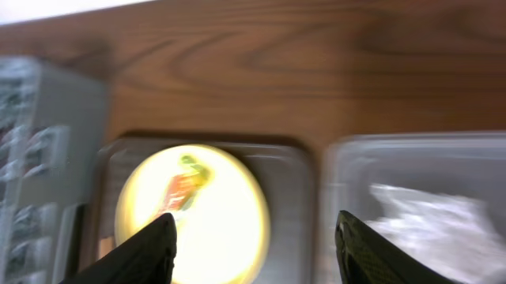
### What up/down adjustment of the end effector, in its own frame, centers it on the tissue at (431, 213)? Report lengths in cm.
7.9 centimetres down

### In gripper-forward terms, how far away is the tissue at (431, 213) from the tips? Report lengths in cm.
10.5 centimetres

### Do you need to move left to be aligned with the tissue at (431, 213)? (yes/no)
no

